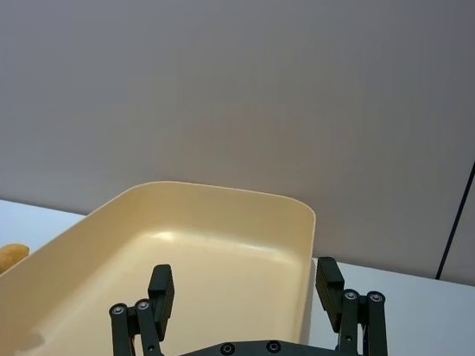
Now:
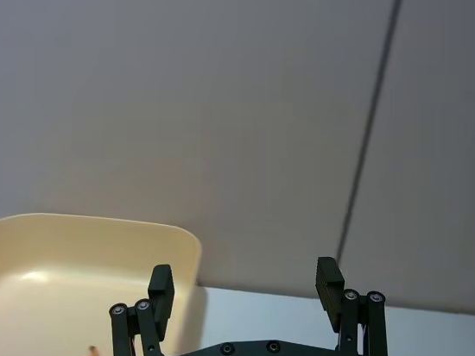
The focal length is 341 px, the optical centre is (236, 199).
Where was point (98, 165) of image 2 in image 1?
[228, 138]
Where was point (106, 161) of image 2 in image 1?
[236, 135]
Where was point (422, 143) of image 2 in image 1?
out of view
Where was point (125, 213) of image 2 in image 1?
[247, 184]
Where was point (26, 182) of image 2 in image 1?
[165, 153]
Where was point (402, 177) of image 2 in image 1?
out of view
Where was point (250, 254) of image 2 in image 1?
[363, 231]
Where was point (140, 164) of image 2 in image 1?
[267, 137]
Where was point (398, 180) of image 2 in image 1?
out of view
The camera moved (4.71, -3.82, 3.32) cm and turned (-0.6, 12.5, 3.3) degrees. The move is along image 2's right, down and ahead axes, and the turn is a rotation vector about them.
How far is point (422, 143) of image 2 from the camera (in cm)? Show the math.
In image 1: out of view, so can't triangulate
Depth by eye ≈ 31.6 cm
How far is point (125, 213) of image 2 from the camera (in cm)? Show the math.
In image 1: (247, 184)
Lens distortion: small
Without the rotation = (247, 184) rotated by (0.6, -12.5, -3.3) degrees = (171, 182)
Disparity in x = 171 − 125 = 46 px
Pixels from centre = 171 − 236 = -65 px
Depth = (focal length × move right − pixels from centre × move ahead) / disparity = (341 × 4.71 − (-65) × 3.32) / 46 = (1606.11 − (-215.8)) / 46 = 1821.91 / 46 = 39.6 cm
